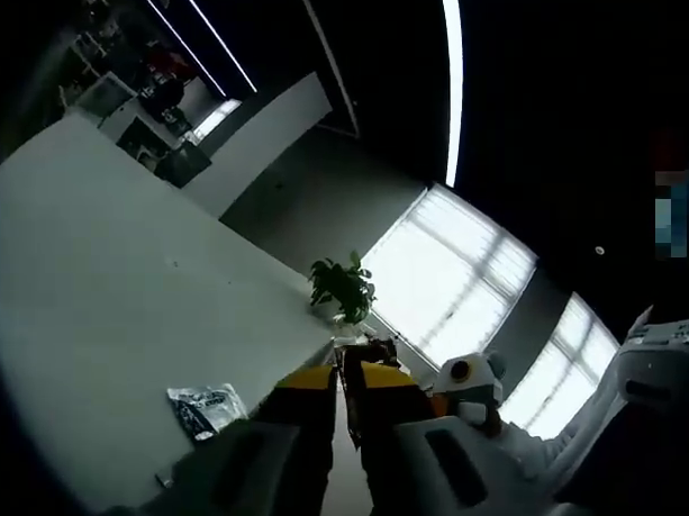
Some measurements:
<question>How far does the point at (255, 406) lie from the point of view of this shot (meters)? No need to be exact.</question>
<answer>0.29 meters</answer>
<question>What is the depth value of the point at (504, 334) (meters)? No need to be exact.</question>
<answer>2.07 meters</answer>
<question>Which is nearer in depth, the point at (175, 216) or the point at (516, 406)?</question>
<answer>The point at (175, 216)</answer>
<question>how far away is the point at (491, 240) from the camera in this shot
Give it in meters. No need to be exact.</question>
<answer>2.46 meters</answer>
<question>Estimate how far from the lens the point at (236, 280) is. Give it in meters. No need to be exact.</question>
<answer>0.67 meters</answer>
